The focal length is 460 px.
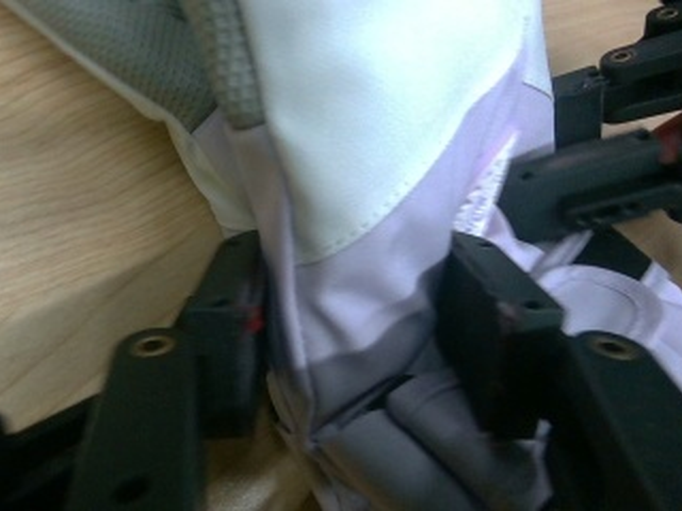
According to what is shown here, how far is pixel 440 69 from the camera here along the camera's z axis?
79 mm

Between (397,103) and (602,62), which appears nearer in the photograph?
(397,103)

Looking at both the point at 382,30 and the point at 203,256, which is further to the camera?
the point at 203,256

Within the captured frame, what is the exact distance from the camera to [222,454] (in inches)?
3.55

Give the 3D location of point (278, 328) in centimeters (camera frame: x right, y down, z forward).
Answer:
(-1.1, 1.3, 8.3)

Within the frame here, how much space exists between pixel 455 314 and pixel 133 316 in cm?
6.7

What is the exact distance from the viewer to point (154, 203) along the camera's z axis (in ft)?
0.35

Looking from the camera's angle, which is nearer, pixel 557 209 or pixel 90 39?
pixel 90 39

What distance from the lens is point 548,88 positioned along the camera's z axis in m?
0.12

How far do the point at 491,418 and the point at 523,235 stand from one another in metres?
0.06

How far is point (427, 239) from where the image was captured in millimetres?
85

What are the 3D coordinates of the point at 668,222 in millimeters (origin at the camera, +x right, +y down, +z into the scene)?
(150, -15, 222)

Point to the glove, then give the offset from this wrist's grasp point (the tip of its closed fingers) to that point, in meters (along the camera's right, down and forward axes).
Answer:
(371,160), offset (0.003, -0.023, -0.039)

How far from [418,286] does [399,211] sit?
0.65 inches

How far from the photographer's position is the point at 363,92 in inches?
2.85

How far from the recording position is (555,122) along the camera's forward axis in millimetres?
124

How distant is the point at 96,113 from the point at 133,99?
2.4cm

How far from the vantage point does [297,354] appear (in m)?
0.08
